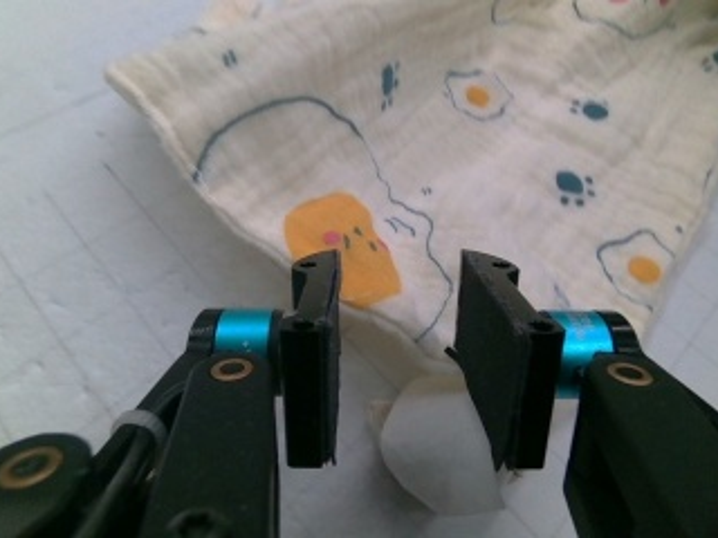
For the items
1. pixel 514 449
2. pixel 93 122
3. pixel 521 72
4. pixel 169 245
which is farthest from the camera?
pixel 521 72

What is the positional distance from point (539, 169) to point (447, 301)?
75 mm

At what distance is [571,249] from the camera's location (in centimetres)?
16.3

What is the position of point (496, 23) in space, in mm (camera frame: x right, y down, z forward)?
(59, -105, 208)

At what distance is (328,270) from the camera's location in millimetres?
93

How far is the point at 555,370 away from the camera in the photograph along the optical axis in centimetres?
7.4

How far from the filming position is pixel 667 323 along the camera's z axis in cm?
15.4

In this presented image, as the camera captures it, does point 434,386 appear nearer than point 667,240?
Yes

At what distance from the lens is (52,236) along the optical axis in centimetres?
14.3

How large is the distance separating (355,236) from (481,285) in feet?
0.197

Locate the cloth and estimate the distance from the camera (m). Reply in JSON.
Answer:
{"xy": [503, 135], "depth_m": 0.187}

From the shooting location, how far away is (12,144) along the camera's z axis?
0.518ft

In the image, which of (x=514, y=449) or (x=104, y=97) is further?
(x=104, y=97)

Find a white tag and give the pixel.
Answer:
(438, 447)

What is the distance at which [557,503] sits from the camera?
0.403 ft

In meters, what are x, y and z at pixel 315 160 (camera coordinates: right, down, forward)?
(-0.014, -0.035, 0.159)

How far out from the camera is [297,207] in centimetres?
14.6

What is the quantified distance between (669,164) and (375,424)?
6.11 inches

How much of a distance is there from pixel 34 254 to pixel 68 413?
50 millimetres
